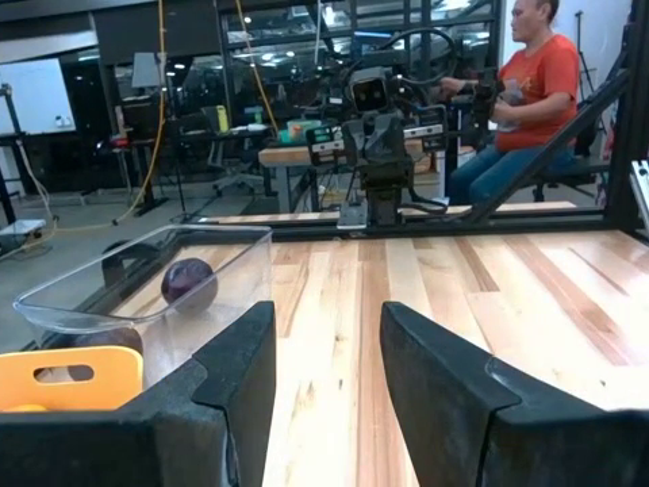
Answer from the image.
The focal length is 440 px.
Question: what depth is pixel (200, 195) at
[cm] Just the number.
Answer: 435.2

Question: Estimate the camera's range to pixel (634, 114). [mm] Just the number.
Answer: 665

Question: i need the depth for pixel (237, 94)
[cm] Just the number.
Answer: 403.2

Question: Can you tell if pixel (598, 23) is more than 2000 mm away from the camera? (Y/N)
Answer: Y

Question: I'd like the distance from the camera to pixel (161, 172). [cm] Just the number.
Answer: 428.9

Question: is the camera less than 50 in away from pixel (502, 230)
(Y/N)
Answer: Y

